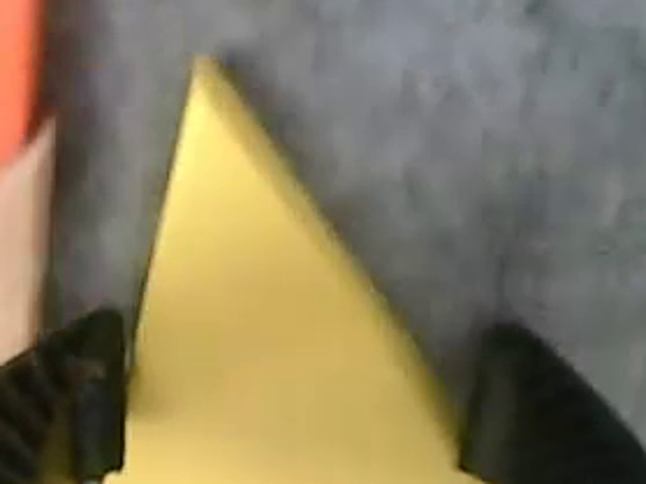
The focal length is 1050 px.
Work out how far the yellow triangle at (255, 367) is from the camera's viewpoint.
A. 11.6 cm B. 19.9 cm C. 6.8 cm
A.
What's the range from the camera to the spot at pixel (626, 466)?
A. 36.3 cm B. 5.4 cm C. 10.1 cm D. 19.2 cm
C.
Tell me how far into the scene the spot at pixel (570, 116) sits, measured from the camera.
A. 2.5 cm B. 10.7 cm C. 6.6 cm D. 4.1 cm
B.
How far does the camera sit from the spot at pixel (107, 339)?
A. 11.2 cm B. 16.8 cm
A.
Can you tell if the spot at pixel (246, 343) is more than 5 cm away from the camera?
A. No B. Yes
B.
